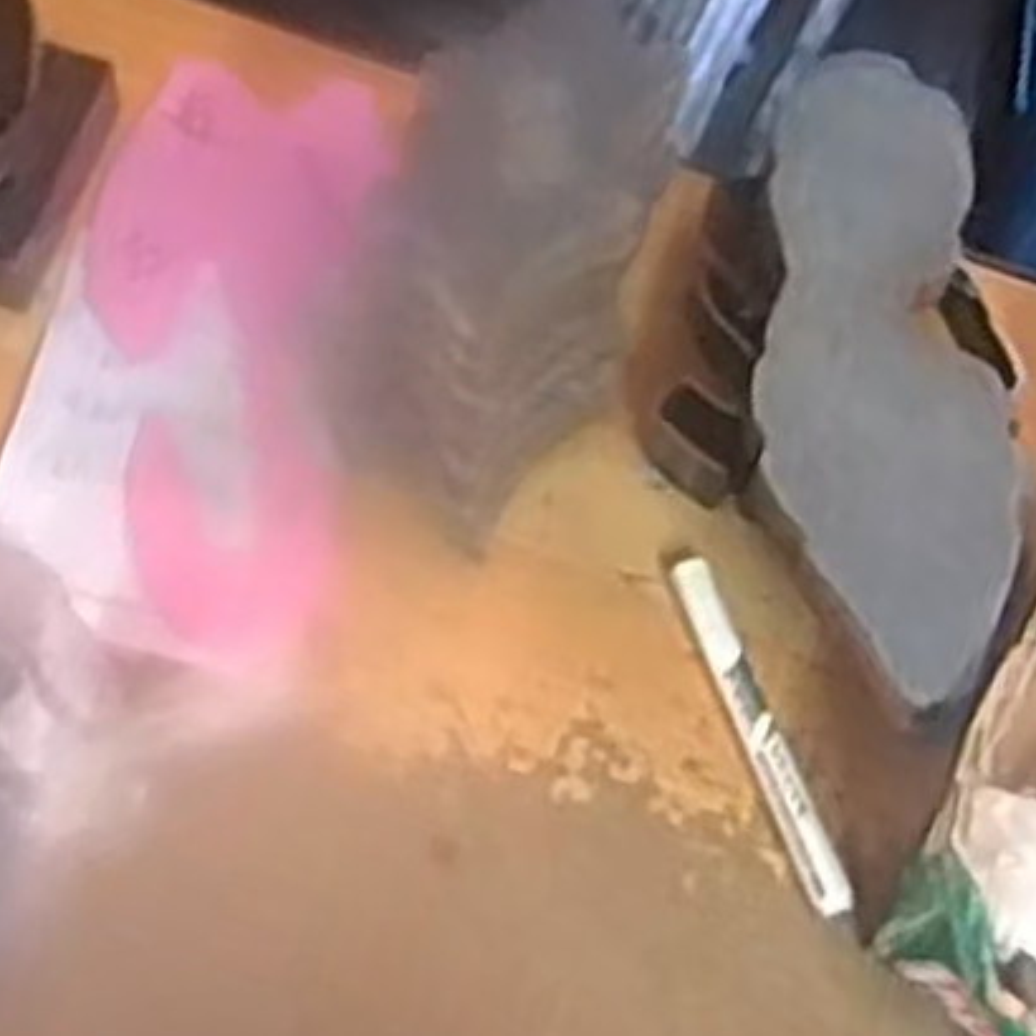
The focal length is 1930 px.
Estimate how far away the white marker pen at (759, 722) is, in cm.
73.3
